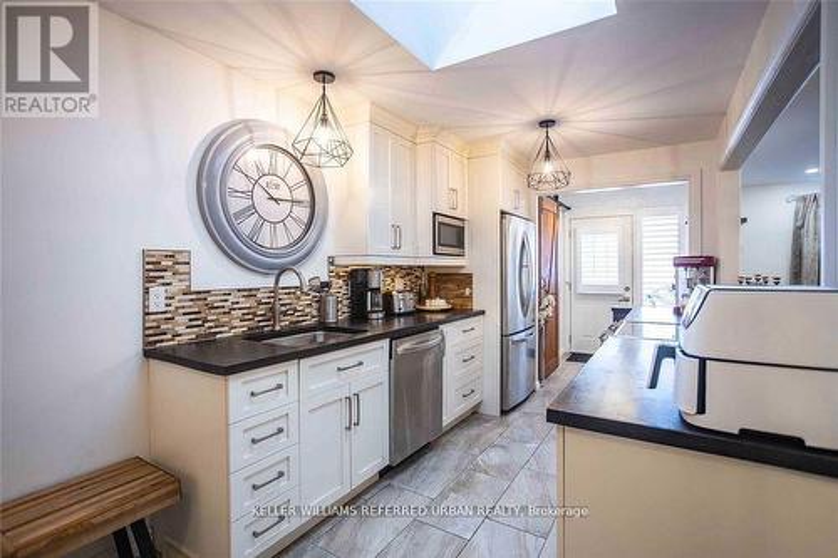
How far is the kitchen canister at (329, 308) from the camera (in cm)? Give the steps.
Edge pixels: (328, 293), (329, 324)
Physical span ≈ 20.4 cm
Span in the image = √((329 − 328)² + (324 − 293)²) = 31 px
Focal length ≈ 400 px
Distance from the camera = focal length × physical span ÷ span in the image = 400 × 20.4 ÷ 31 = 263.2 cm
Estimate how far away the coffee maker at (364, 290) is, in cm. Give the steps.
Edge pixels: (364, 268), (365, 320)
Physical span ≈ 38.6 cm
Span in the image = √((365 − 364)² + (320 − 268)²) = 52 px
Distance from the camera = focal length × physical span ÷ span in the image = 400 × 38.6 ÷ 52 = 296.9 cm
